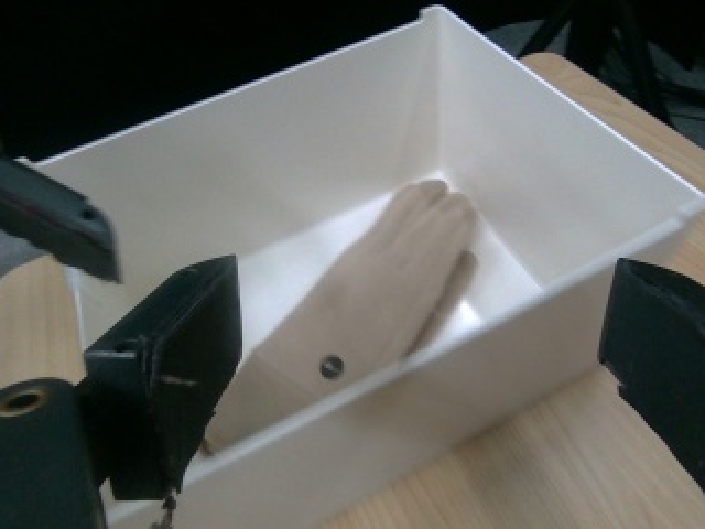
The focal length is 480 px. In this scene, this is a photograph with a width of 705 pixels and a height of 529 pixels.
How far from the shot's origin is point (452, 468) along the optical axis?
28.0 cm

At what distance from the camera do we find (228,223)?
362 millimetres

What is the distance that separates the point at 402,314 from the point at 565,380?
4.38 inches

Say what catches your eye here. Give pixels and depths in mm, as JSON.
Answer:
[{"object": "white bin", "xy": [556, 142], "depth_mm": 259}]

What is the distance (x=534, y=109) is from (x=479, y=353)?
6.06 inches

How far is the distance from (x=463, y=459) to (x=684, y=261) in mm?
219

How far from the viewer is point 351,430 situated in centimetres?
18.7

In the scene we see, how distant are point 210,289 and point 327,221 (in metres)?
0.323

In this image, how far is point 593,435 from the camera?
278mm

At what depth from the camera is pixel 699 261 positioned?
1.098 feet

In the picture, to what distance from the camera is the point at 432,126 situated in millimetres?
384

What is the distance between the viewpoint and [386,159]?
0.387 meters

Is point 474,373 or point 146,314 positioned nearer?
point 146,314

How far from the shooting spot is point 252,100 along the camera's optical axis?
305mm

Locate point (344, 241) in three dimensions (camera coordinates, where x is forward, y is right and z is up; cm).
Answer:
(38.9, -0.6, 1.9)

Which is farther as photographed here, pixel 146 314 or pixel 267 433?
pixel 267 433

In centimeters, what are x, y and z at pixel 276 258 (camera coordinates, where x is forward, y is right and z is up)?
(38.5, -6.0, 0.4)

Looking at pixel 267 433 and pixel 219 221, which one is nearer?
pixel 267 433
